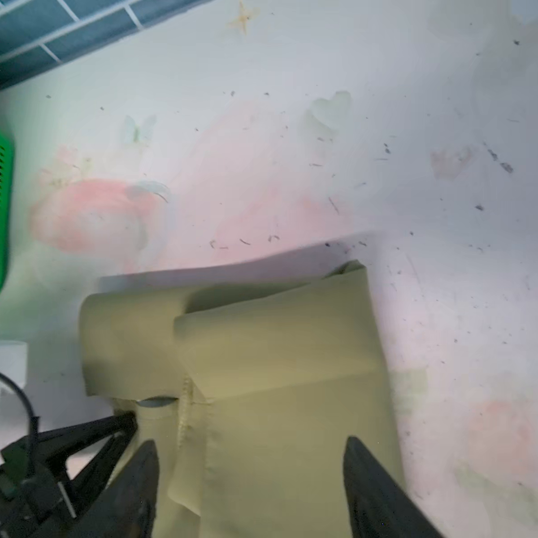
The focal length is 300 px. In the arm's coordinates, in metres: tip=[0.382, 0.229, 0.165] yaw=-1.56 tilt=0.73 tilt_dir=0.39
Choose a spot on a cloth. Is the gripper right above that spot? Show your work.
Cloth: pixel (274, 353)
Going straight down, the gripper lands at: (300, 391)
Offset right in the picture ≈ -0.014 m
Offset up in the picture ≈ 0.024 m
Picture right, in the arm's axes = (cos(yaw), sin(yaw)) = (cos(-1.56), sin(-1.56)) = (0.011, -1.000)
Picture up, in the arm's axes = (-sin(yaw), cos(yaw)) = (1.000, 0.011)
Move = offset right × picture right + offset up × picture up = -0.014 × (0.011, -1.000) + 0.024 × (1.000, 0.011) = (0.024, 0.014) m
New position = tip + move = (0.382, 0.229) + (0.024, 0.014) = (0.406, 0.243) m
Length of the move = √(0.024² + 0.014²) = 0.028 m
Lined up (within 0.02 m)? 0.028 ≥ 0.02, so no
